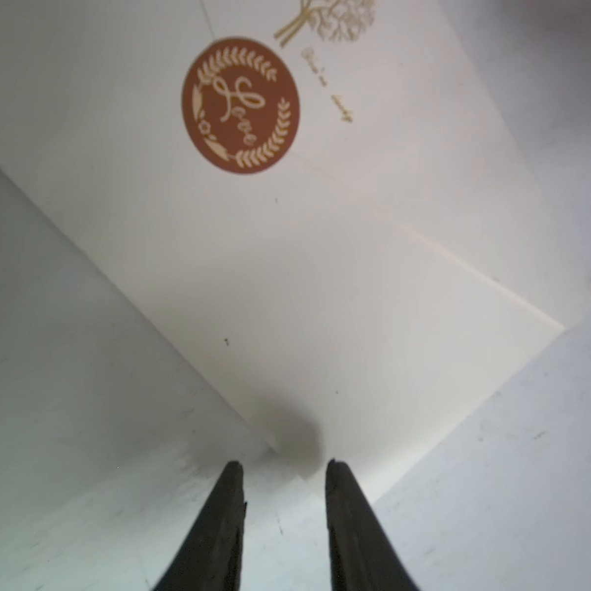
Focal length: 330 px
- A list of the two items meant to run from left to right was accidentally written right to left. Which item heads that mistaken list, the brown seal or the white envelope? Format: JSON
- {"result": "the white envelope"}
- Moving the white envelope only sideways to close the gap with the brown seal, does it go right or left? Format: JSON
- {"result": "left"}
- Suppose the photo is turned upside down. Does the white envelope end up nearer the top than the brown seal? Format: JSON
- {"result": "yes"}
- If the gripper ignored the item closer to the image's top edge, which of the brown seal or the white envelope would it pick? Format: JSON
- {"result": "the white envelope"}
